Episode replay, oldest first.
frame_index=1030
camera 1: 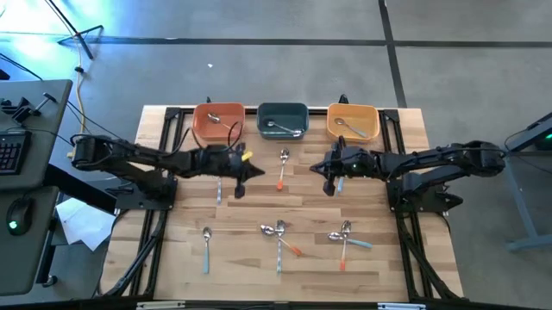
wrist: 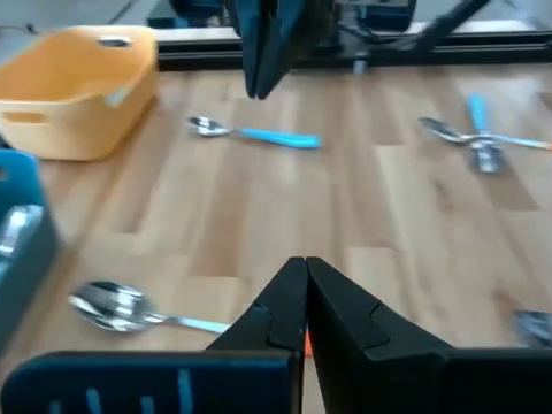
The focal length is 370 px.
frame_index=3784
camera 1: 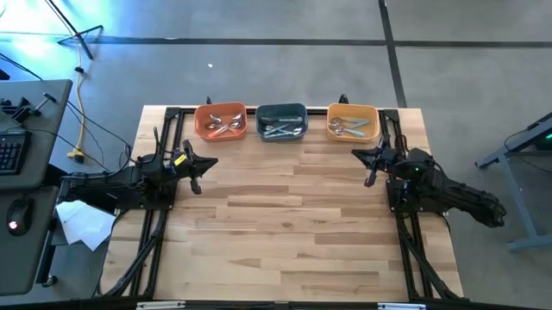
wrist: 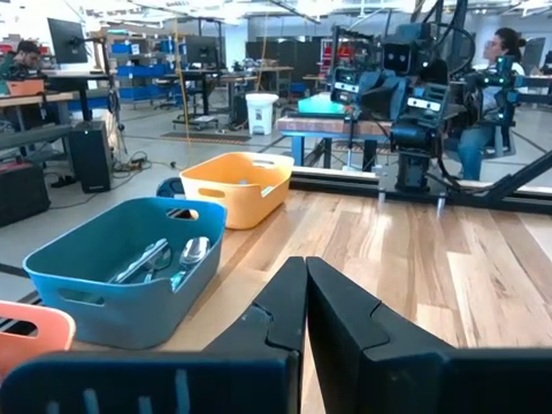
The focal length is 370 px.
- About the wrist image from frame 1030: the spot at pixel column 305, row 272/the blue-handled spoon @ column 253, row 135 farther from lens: blue-handled spoon @ column 253, row 135
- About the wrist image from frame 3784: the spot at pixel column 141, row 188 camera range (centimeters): 347.1
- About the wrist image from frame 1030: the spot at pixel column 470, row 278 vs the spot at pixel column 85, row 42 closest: spot at pixel column 470, row 278
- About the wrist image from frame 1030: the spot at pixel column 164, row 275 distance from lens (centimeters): 29.1
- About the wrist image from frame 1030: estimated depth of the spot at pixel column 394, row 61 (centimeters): 54.4
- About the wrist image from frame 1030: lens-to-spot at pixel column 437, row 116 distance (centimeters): 44.5
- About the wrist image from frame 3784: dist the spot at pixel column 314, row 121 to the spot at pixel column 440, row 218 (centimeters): 121.6
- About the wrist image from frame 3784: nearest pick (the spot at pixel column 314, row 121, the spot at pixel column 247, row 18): spot at pixel column 314, row 121
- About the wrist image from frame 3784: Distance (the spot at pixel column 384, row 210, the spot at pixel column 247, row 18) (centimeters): 486.1
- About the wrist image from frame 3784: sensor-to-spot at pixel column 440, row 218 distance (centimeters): 63.6
